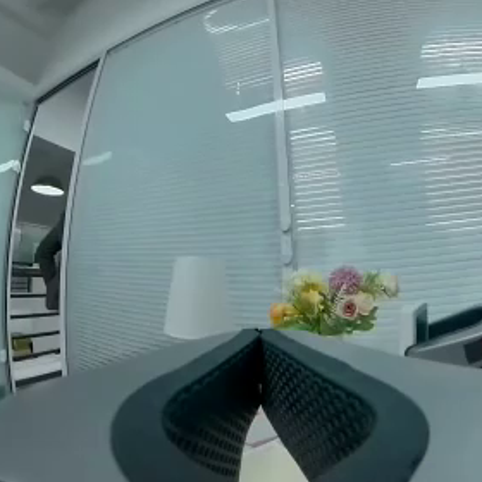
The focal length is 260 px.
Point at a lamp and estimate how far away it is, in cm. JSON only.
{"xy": [197, 312], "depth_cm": 51.3}
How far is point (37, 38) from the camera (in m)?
1.75
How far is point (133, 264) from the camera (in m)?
0.97
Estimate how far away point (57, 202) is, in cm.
163.7
